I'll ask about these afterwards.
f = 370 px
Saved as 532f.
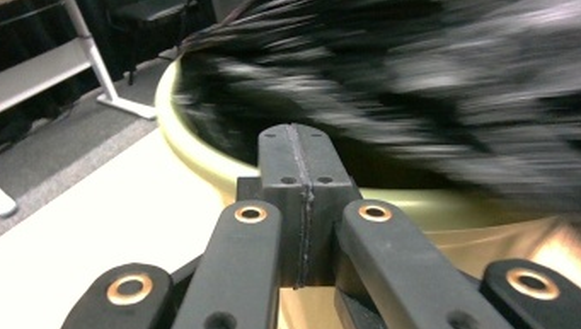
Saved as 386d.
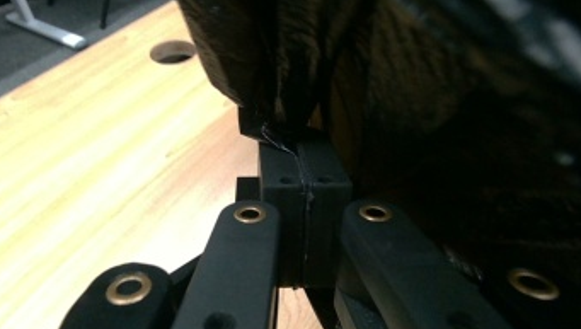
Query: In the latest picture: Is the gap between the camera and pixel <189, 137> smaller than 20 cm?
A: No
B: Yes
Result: A
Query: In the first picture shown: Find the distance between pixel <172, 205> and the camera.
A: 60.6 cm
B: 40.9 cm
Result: B
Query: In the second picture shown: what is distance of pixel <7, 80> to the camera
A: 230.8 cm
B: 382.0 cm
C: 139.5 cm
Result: C
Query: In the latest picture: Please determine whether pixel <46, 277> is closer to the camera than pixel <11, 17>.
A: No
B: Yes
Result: B
